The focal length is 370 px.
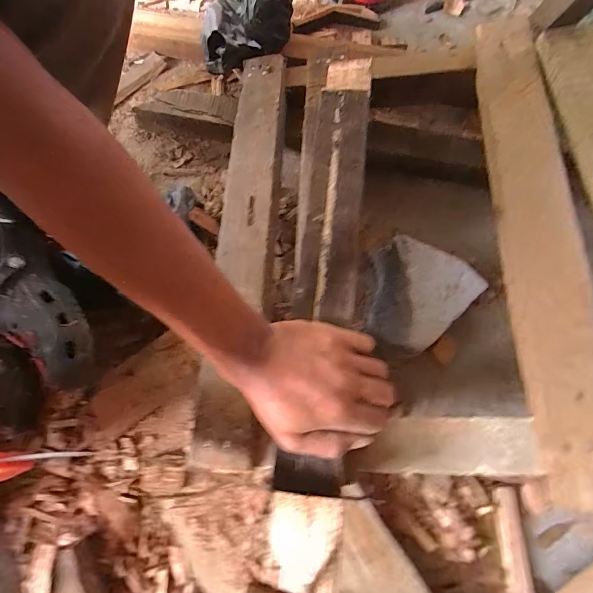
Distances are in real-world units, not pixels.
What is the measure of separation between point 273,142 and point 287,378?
1.013ft

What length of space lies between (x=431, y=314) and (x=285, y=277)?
0.197 meters

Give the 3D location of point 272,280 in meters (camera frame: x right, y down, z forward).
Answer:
(-0.037, -0.027, 0.525)

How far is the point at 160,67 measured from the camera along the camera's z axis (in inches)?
24.36

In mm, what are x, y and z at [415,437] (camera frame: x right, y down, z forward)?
(106, 124, 360)

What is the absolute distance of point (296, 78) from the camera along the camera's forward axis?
493 mm

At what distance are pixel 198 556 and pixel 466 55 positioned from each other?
26.39 inches

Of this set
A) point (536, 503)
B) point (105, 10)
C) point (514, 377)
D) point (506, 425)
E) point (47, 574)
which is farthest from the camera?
point (514, 377)

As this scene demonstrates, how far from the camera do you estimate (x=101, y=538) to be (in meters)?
0.431

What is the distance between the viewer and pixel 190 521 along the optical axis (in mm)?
424

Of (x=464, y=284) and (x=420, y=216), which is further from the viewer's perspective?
(x=420, y=216)

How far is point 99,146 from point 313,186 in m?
0.236

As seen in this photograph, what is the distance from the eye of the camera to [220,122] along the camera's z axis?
52.7cm

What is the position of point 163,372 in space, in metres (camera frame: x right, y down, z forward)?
(-0.166, 0.090, 0.456)

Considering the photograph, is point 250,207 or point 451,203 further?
point 451,203

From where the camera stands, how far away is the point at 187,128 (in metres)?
0.555

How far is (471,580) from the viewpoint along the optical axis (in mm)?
457

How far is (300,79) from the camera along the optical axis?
1.618 ft

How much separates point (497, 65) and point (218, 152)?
15.91 inches

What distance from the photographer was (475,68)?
0.442 metres

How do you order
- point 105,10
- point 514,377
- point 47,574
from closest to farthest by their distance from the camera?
1. point 105,10
2. point 47,574
3. point 514,377

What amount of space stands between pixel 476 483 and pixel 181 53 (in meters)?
0.785

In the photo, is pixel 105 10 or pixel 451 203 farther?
pixel 451 203
